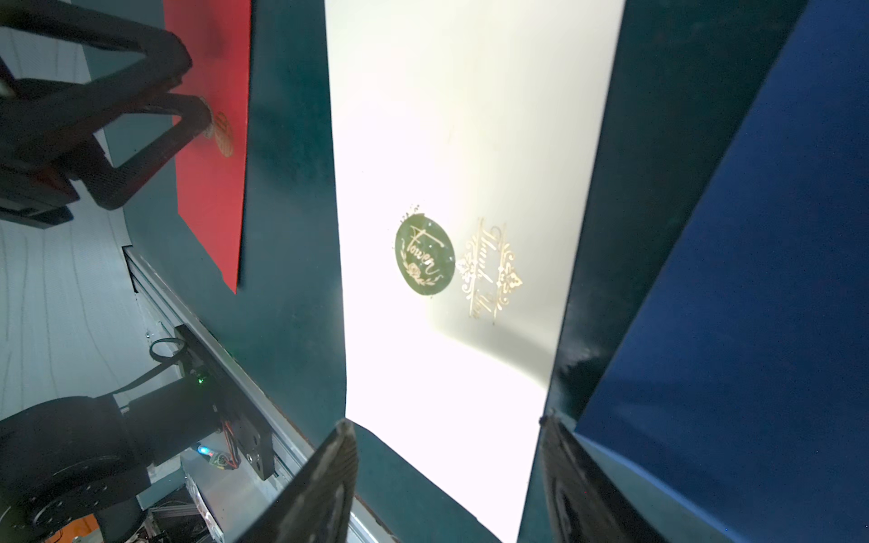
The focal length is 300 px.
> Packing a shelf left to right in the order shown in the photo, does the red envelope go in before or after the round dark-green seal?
before
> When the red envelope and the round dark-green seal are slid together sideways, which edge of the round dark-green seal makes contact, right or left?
left
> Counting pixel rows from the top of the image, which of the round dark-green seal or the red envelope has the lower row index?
the red envelope
